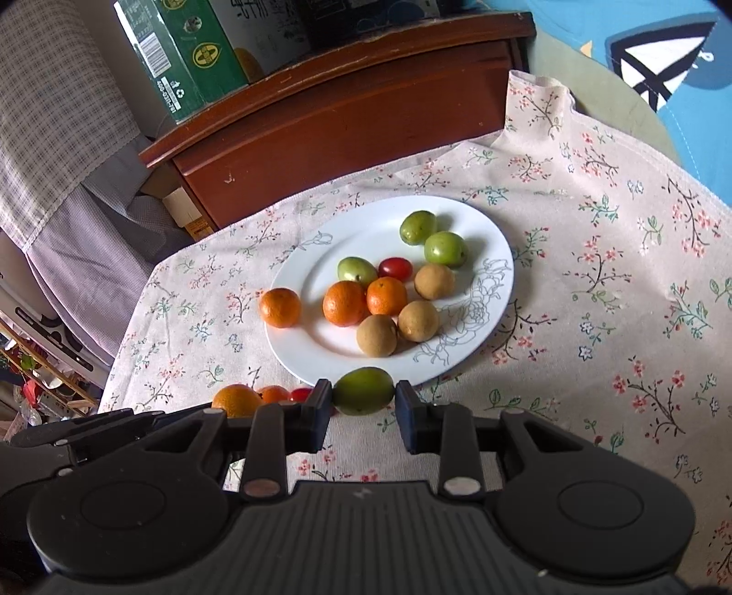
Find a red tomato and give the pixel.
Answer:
(300, 393)

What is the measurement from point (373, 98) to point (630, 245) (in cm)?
29.7

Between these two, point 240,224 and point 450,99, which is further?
point 240,224

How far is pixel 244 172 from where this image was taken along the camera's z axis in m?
0.388

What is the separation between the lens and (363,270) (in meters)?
0.260

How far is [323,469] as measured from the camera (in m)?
0.196

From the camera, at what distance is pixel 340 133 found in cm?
35.8

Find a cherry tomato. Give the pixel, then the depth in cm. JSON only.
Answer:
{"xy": [394, 268], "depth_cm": 25.9}

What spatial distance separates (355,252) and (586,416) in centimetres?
23.3

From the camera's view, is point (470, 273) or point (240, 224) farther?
point (240, 224)

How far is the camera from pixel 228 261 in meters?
0.396

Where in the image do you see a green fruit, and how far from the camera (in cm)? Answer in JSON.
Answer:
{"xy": [363, 389], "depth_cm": 13.7}

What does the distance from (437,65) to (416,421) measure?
360 mm

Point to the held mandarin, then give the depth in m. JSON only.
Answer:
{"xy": [235, 399], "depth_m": 0.178}

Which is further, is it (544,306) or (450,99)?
(450,99)

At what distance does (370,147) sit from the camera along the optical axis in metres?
0.373

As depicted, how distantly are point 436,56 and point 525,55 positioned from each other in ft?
0.369

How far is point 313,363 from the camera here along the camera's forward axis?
23.9 centimetres

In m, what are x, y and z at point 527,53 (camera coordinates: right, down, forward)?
(0.192, -0.294, 0.275)

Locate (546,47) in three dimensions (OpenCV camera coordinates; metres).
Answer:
(0.188, -0.264, 0.230)

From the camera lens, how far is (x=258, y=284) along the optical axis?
0.342 metres
